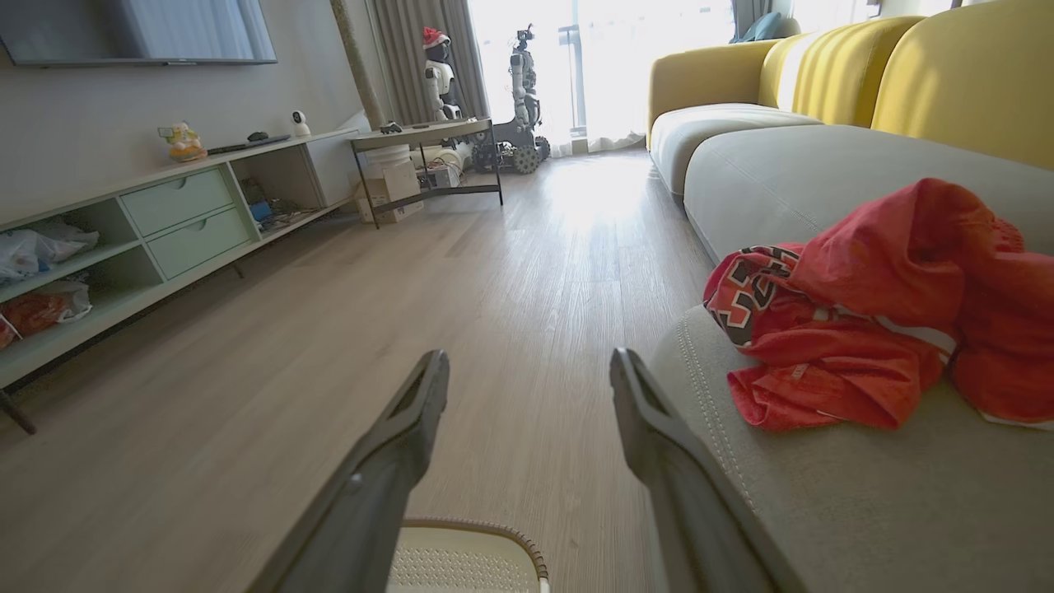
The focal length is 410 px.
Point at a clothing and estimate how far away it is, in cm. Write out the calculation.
Location: (916, 287)
Edge pixels: (878, 200), (880, 426)
Span in the image = √((880 − 878)² + (426 − 200)²) = 226 px
Physical span ≈ 14.4 cm
Distance from the camera = focal length × physical span / span in the image = 410 × 14.4 / 226 = 26.1 cm
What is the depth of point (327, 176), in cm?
220.1
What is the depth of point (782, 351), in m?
0.303
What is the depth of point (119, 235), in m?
1.341
